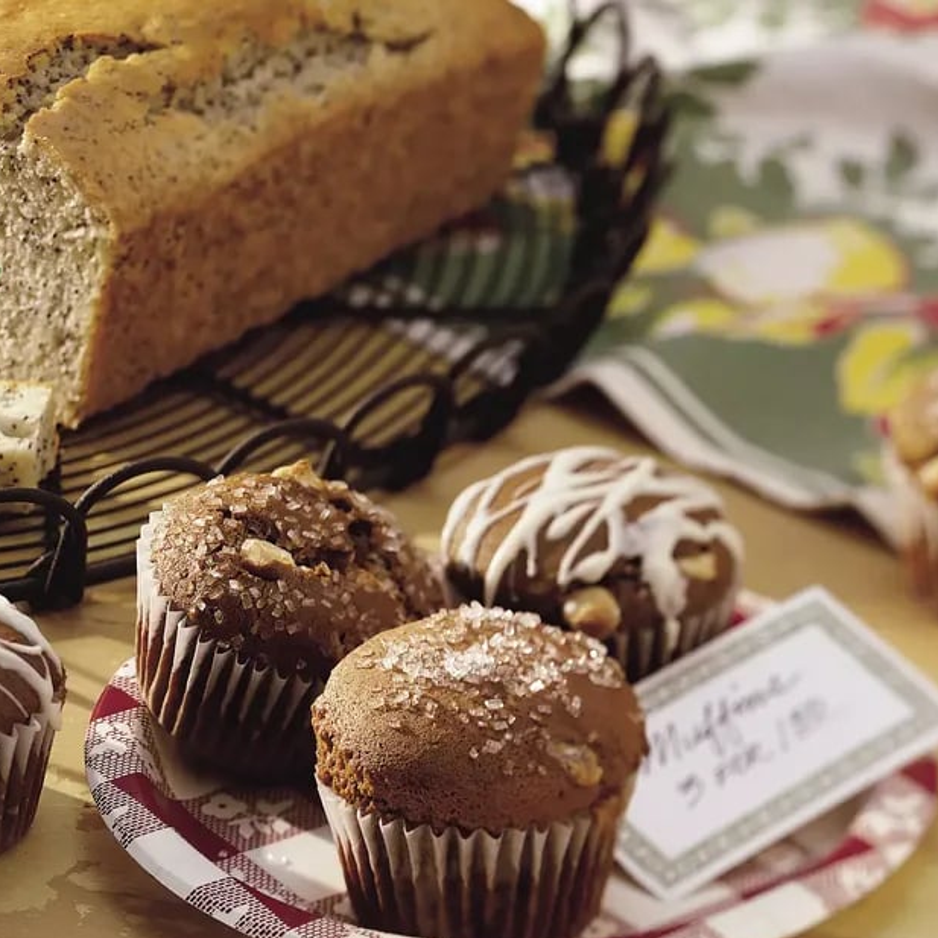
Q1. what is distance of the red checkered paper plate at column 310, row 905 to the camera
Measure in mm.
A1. roughly 626 mm

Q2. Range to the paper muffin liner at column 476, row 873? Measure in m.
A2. roughly 0.604 m

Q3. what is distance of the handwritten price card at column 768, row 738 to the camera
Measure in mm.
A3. roughly 674 mm

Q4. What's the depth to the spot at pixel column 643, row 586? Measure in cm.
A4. roughly 67.5 cm

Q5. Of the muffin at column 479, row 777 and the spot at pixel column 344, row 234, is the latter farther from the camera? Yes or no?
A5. yes

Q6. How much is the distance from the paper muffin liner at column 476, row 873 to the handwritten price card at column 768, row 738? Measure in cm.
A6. roughly 10.0 cm

